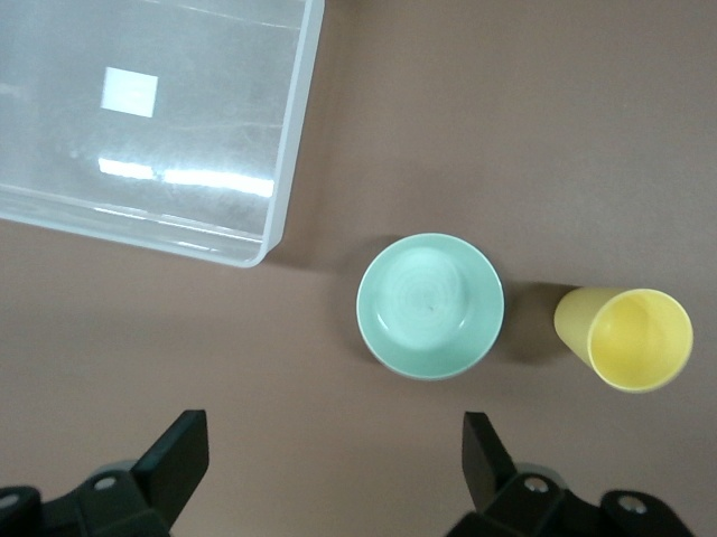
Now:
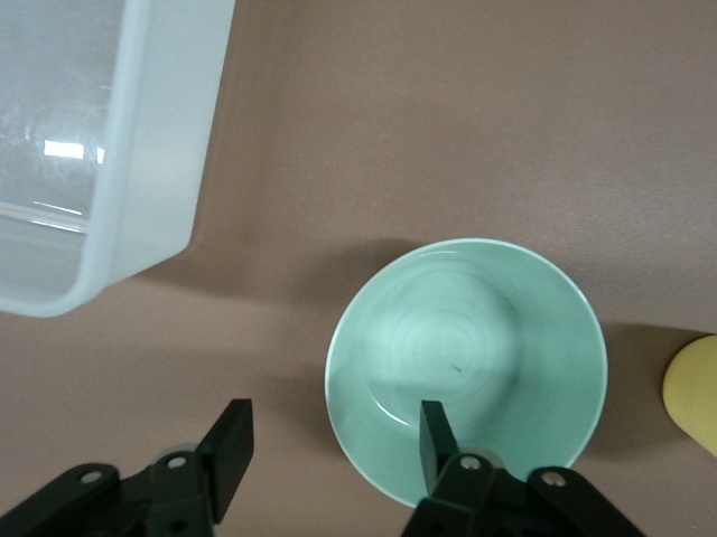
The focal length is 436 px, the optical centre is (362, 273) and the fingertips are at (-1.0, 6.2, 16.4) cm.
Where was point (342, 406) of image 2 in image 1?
[366, 326]
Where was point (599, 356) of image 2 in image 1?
[501, 296]
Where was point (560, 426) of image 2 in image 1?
[483, 336]
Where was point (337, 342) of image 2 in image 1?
[361, 292]
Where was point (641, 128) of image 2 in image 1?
[533, 168]
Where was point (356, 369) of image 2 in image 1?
[373, 308]
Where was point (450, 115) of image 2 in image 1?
[424, 166]
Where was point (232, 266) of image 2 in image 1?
[303, 252]
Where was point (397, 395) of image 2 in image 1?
[396, 323]
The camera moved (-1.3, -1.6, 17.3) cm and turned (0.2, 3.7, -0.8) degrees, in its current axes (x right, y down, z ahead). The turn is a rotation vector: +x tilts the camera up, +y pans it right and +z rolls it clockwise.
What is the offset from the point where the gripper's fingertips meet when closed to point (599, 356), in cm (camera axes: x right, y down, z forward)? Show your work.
Match in image 1: (501, 296)
Lens distortion: small
Corrected for the turn = (501, 296) rotated by (-0.2, -3.7, 0.8) degrees = (470, 299)
Parallax in x = 470 - 599 = -129 px
Pixels from centre = 470 - 362 = 108 px
Depth = (focal length × move right - pixels from centre × move ahead) / parallax = (436 × (-1.3) - 108 × 17.3) / (-129) = (-566.8 - 1868.4) / (-129) = -2435.2 / (-129) = 18.9 cm
Right of the camera = (x - centre x) × depth / focal length = (599 - 362) × 18.9 / 436 = 10.3 cm
Down from the camera = (y - centre y) × depth / focal length = (356 - 273) × 18.9 / 436 = 3.6 cm
Offset = (right, down, depth) - fingertips = (10.3, 3.6, 18.9) - (-1.0, 6.2, 16.4) = (11.3, -2.6, 2.5) cm
Between the fingers? no
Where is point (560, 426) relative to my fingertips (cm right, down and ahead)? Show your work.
Match in image 1: (483, 336)
Lens distortion: small
Corrected for the turn = (483, 336) rotated by (-0.2, -3.7, 0.8) degrees = (452, 338)
Parallax in x = 452 - 560 = -108 px
Pixels from centre = 452 - 362 = 90 px
Depth = (focal length × move right - pixels from centre × move ahead) / parallax = (436 × (-1.3) - 90 × 17.3) / (-108) = (-566.8 - 1557) / (-108) = -2123.8 / (-108) = 19.7 cm
Right of the camera ≈ 9.1 cm
Down from the camera ≈ 7.0 cm
Offset = (right, down, depth) - fingertips = (9.1, 7.0, 19.7) - (-1.0, 6.2, 16.4) = (10.1, 0.8, 3.3) cm
Between the fingers? no
